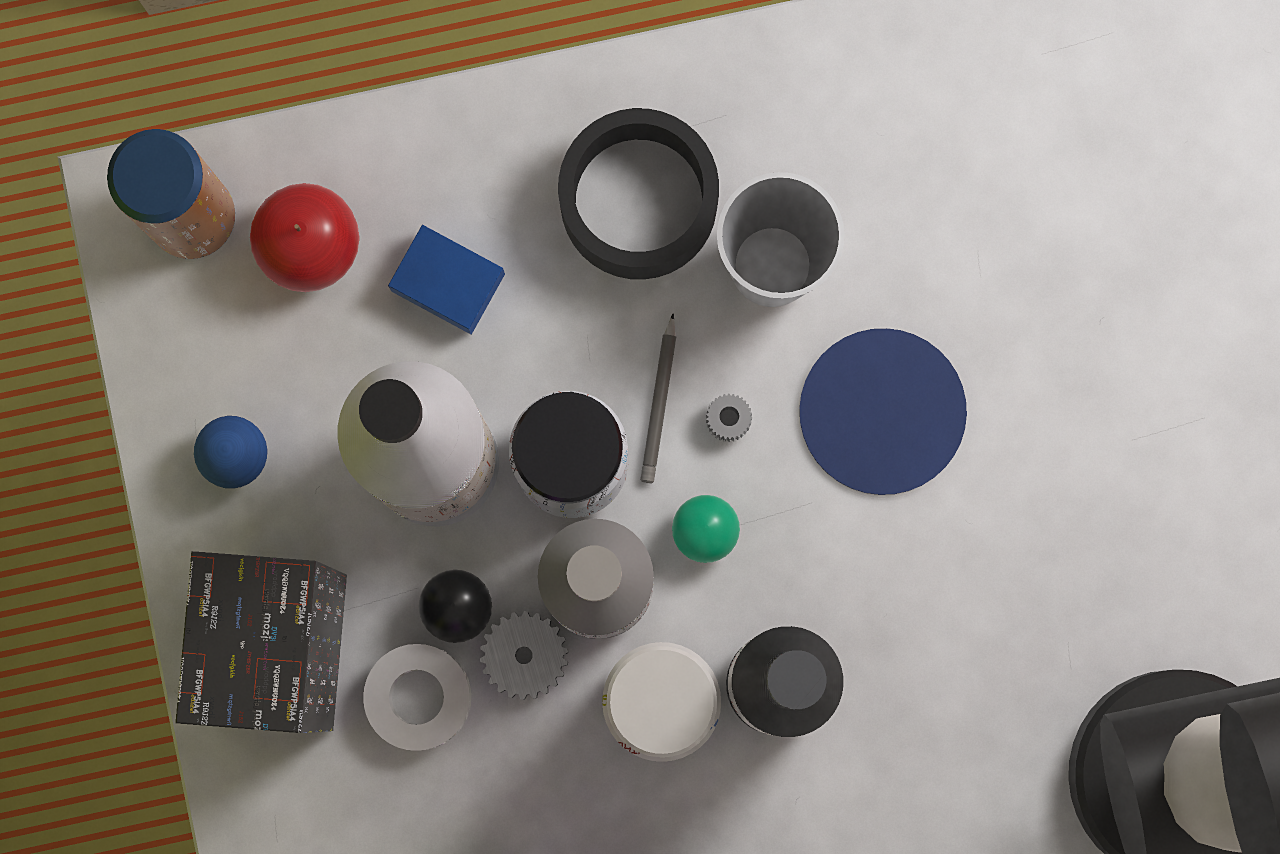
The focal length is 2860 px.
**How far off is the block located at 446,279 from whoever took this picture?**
It's 1.68 m away.

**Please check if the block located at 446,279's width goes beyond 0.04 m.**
Yes

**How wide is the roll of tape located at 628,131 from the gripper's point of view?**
I'd say 0.09 m.

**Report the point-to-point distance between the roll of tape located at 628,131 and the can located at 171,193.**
Estimated: 0.28 m.

